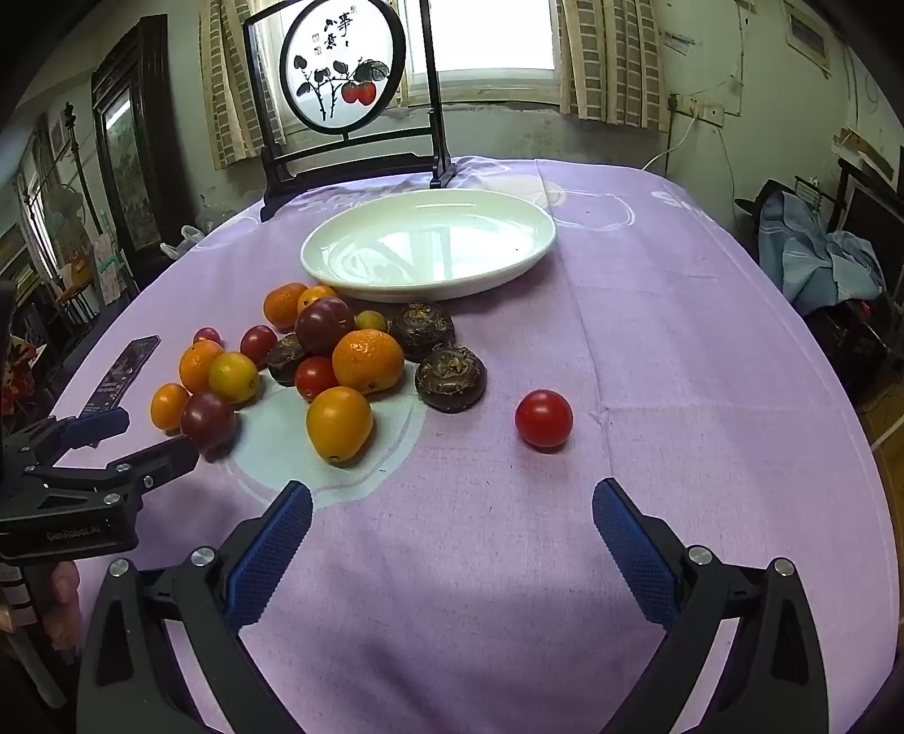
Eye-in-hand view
For the white plate and the cherry tomato seen at [544, 419], whose distance to the camera is larger?
Answer:
the white plate
For a two-finger grasp, how wide is the orange fruit seen at [368, 360]? Round it.
Answer:
around 4 cm
Would the cherry tomato seen at [544, 419] go between two walls 4 cm apart?
Answer:
yep
